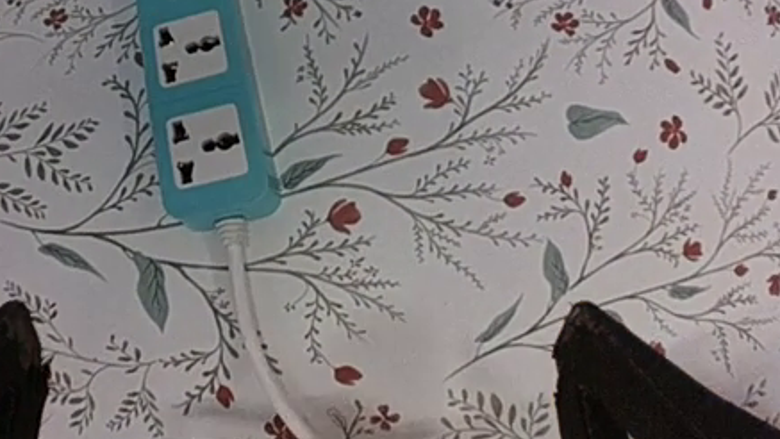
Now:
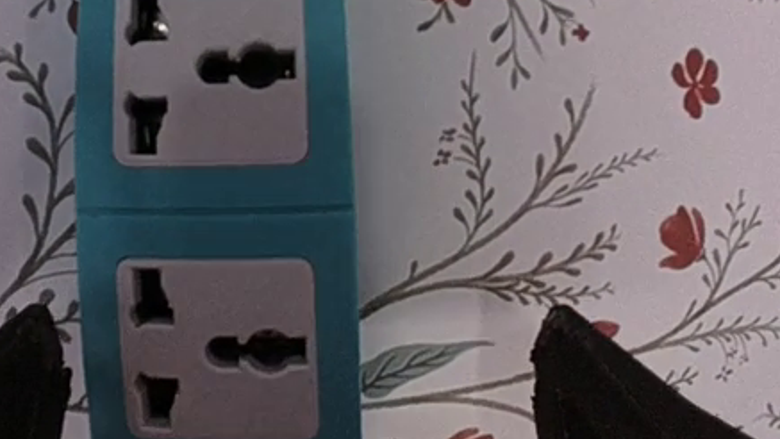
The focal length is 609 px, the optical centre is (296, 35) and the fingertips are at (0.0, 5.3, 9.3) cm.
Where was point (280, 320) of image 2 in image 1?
[227, 128]
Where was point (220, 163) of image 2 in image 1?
[198, 78]
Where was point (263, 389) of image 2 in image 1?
[224, 157]
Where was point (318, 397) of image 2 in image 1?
[246, 155]
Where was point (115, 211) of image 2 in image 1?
[163, 104]
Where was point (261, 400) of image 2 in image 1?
[224, 162]
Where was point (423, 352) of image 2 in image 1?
[309, 163]
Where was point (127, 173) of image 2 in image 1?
[166, 90]
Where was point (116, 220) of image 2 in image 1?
[164, 107]
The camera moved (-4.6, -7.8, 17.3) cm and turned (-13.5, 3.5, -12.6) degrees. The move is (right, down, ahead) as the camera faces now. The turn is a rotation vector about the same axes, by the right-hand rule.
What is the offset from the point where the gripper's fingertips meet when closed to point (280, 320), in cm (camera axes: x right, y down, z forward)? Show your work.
Match in image 1: (227, 128)
Lens distortion: significant, but it mostly cancels in the depth
With the camera's turn undone = (227, 128) rotated by (13.5, -3.5, 12.6) degrees = (187, -37)
Disparity in y = -37 - 320 = -357 px
Pixels from centre = -37 - 35 = -72 px
Depth = (focal length * move down - pixels from centre * move ahead) / disparity = (609 * (-7.8) - (-72) * 17.3) / (-357) = (-4750.2 - (-1245.6)) / (-357) = -3504.6 / (-357) = 9.8 cm
Right of the camera ~ -0.3 cm
Down from the camera ~ 5.0 cm
Offset = (right, down, depth) - fingertips = (-0.3, 5.0, 9.8) - (0.0, 5.3, 9.3) = (-0.3, -0.3, 0.5) cm
Between the fingers? maybe
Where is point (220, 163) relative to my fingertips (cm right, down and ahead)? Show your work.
Match in image 1: (198, 78)
Lens distortion: small
With the camera's turn undone = (198, 78) rotated by (13.5, -3.5, 12.6) degrees = (167, -93)
Disparity in y = -93 - 163 = -256 px
Pixels from centre = -93 - 35 = -128 px
Depth = (focal length * move down - pixels from centre * move ahead) / disparity = (609 * (-7.8) - (-128) * 17.3) / (-256) = (-4750.2 - (-2214.4)) / (-256) = -2535.8 / (-256) = 9.9 cm
Right of the camera = (x - centre x) * depth / focal length = (220 - 296) * 9.9 / 609 = -1.2 cm
Down from the camera = (y - centre y) * depth / focal length = (163 - 35) * 9.9 / 609 = 2.1 cm
Offset = (right, down, depth) - fingertips = (-1.2, 2.1, 9.9) - (0.0, 5.3, 9.3) = (-1.2, -3.2, 0.6) cm
Between the fingers? no
